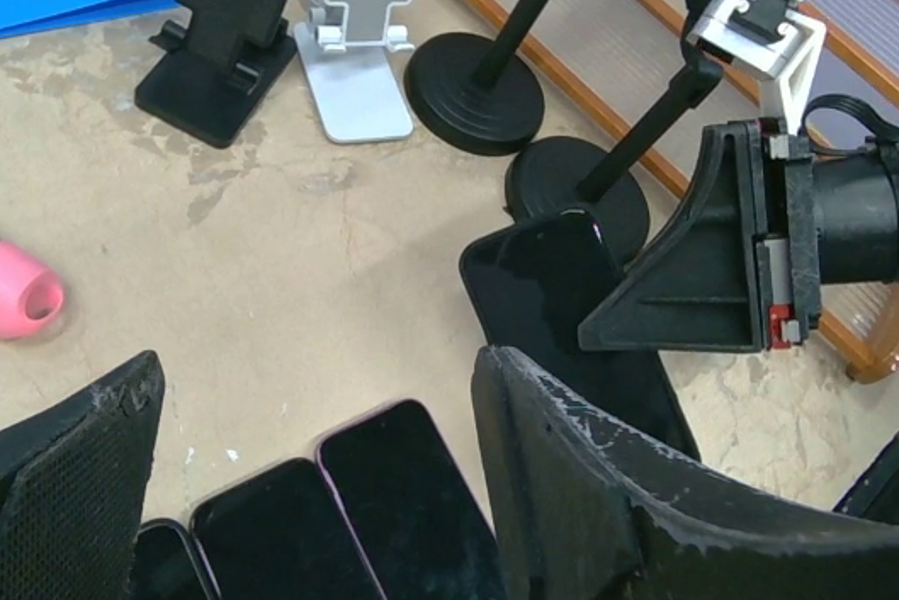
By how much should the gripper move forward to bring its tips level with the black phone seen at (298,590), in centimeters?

Roughly 3.0 centimeters ahead of the tips.

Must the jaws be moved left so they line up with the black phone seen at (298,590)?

yes

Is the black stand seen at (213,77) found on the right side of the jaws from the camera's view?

no

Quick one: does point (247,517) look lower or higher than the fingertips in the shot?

In the shot, point (247,517) appears lower than the fingertips.

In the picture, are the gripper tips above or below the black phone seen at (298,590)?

The gripper tips appear above the black phone seen at (298,590) in the picture.

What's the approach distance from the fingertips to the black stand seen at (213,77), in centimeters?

Approximately 32.6 centimeters.

